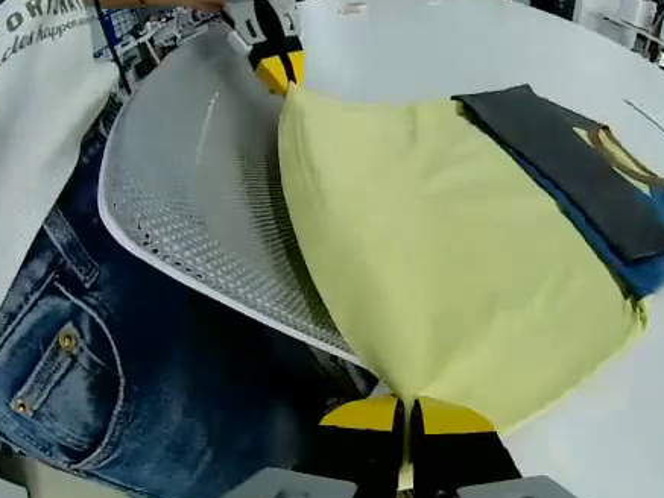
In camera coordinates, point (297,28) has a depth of 28.9 centimetres.
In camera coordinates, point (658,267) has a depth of 16.7 centimetres.
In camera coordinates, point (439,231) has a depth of 22.4 centimetres.
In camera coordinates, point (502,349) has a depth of 16.0 centimetres.
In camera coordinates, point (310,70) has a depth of 51.1 centimetres.
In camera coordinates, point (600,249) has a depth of 19.4 centimetres.
